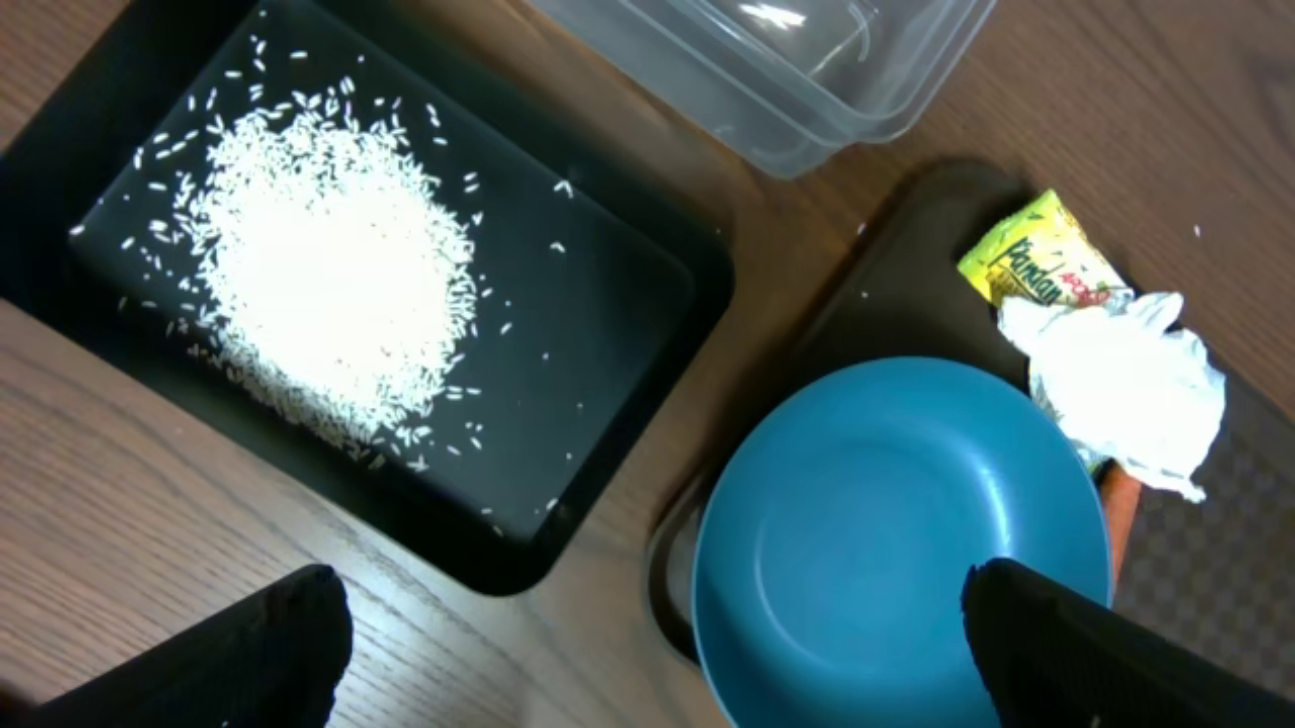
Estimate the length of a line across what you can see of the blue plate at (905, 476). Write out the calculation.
Real span ≈ 19.2 cm
Edge pixels: (701, 542), (1107, 542)
Apparent span = 1107 - 701 = 406 px
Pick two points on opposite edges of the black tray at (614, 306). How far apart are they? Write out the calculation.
Real span ≈ 28.4 cm
Edge pixels: (80, 67), (638, 433)
Apparent span = √((638 - 80)² + (433 - 67)²) = 667 px
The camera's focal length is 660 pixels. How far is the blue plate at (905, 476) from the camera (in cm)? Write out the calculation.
Distance = focal length · real span / apparent span = 660 · 19.2 / 406 = 31.2 cm
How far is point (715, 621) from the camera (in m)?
0.309
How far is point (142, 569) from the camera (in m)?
0.295
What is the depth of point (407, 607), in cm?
31.0
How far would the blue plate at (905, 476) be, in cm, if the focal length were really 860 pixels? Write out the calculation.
Distance = focal length · real span / apparent span = 860 · 19.2 / 406 = 40.7 cm
